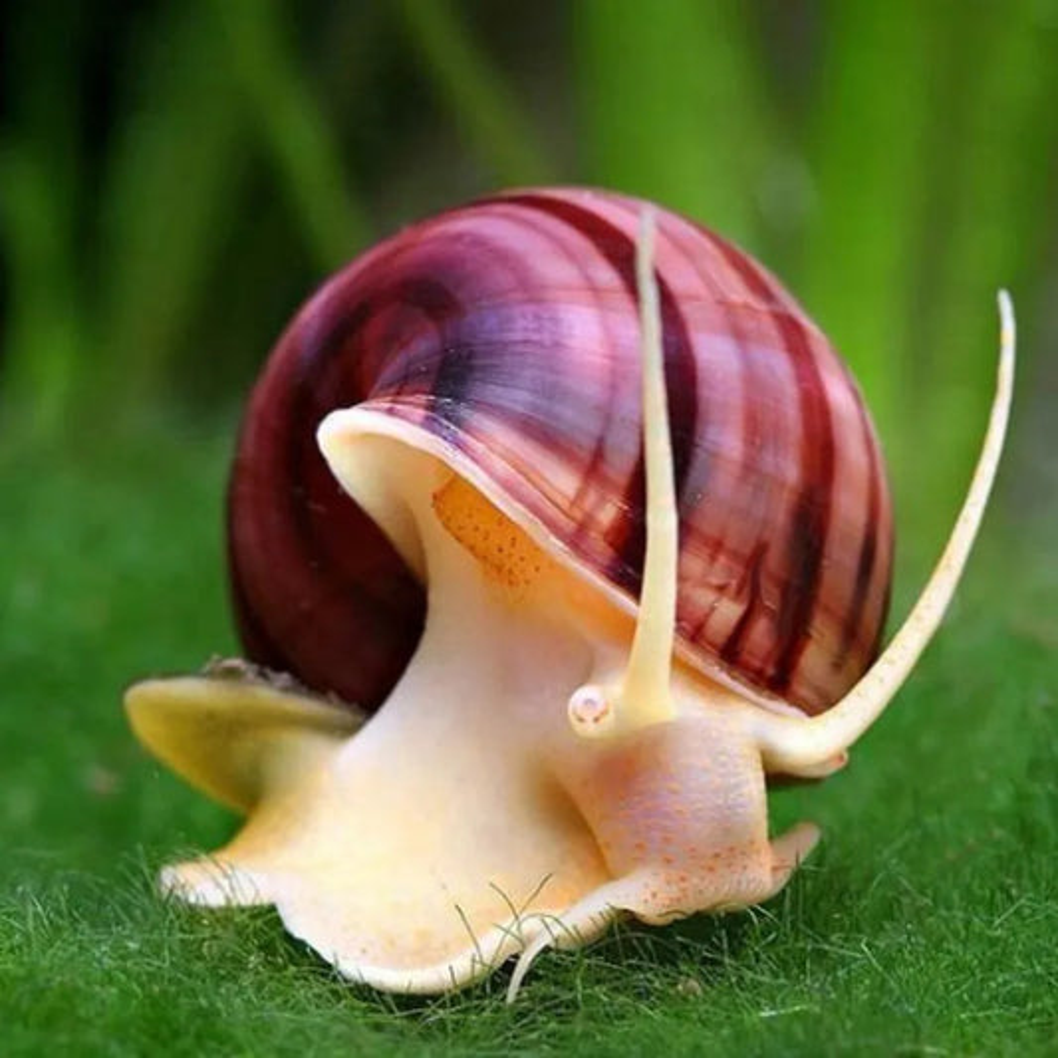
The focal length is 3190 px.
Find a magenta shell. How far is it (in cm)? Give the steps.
Position in the image: (570, 445)
Edge pixels: (249, 409), (880, 475)
Size in pixels = √((880 − 249)² + (475 − 409)²) = 634 px
True size ≈ 3.7 cm
Distance from the camera = focal length × true size ÷ size in pixels = 3190 × 3.7 ÷ 634 = 18.6 cm
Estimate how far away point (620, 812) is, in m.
0.18
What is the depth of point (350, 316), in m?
0.20
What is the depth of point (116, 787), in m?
0.24
